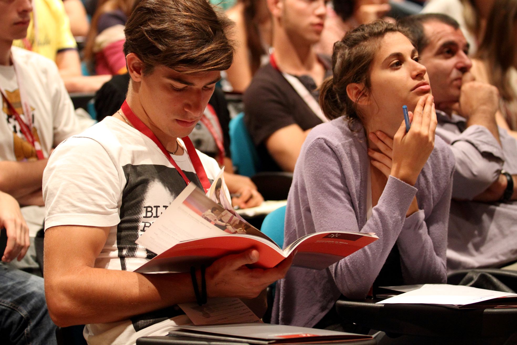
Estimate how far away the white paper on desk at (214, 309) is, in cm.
250.6
